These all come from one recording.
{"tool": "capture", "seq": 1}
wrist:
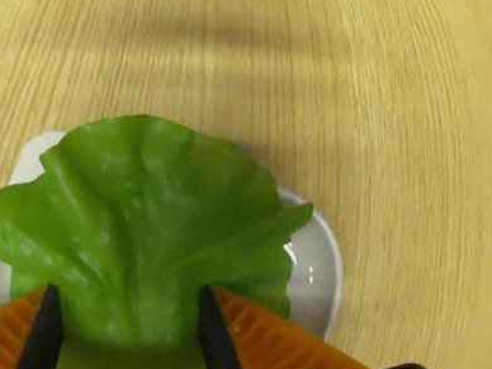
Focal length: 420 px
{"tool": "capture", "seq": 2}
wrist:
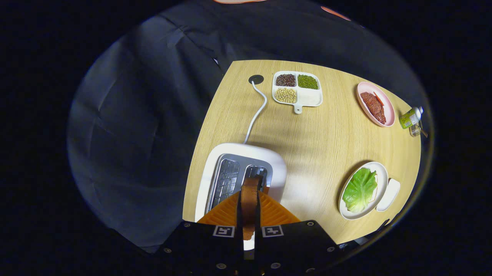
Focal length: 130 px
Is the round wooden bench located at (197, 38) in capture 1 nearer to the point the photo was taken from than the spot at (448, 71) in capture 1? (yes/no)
yes
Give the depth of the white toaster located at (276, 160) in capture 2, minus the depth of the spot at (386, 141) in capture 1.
-38 mm
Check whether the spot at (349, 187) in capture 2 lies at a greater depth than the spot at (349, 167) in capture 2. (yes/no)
no
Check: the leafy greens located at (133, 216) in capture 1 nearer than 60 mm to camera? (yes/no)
no
